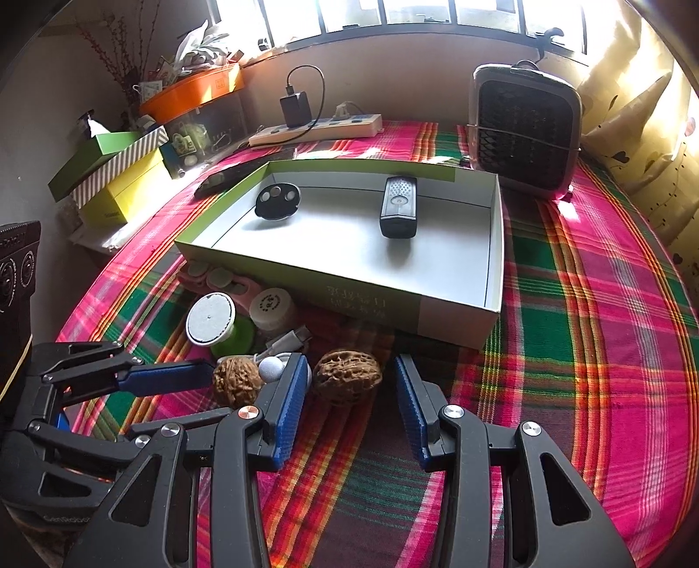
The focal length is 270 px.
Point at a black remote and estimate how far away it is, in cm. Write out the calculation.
Position in the image: (398, 213)
Edges: (381, 207), (416, 207)
Span in the image = 416 - 381 = 35 px
True span ≈ 2.6 cm
Depth = focal length * true span / span in the image = 270 * 2.6 / 35 = 20.1 cm
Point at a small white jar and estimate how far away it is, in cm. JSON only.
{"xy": [271, 307], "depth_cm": 15.2}
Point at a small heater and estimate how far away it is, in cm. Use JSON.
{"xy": [524, 131], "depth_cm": 17.3}
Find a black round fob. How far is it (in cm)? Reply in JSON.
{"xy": [278, 200], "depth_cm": 23.9}
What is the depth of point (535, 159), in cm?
18.3
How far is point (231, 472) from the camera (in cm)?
5.3
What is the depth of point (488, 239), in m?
0.18
